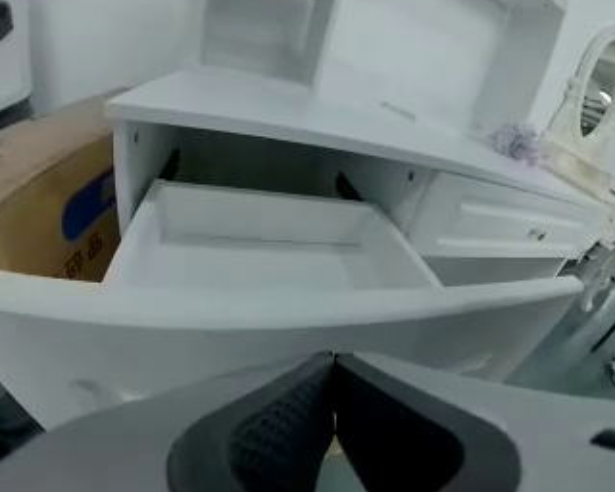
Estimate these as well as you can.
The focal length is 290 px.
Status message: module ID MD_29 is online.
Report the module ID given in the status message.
MD_29

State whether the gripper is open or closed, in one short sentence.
The gripper is closed, or very nearly so.

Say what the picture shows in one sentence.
The picture shows a gripper in front of a white cabinet with an empty drawer pulled open.

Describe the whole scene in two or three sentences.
A white piece of furniture stands against a pale wall, with one empty drawer pulled open and another drawer closed to its right. A cardboard box sits on the left, while pale purple flowers and an oval mirror in an ornate white frame are on the right. Dark gripper fingers are visible at the bottom of the view.

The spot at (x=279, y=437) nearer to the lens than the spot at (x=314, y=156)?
Yep.

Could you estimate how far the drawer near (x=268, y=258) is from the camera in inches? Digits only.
16.4

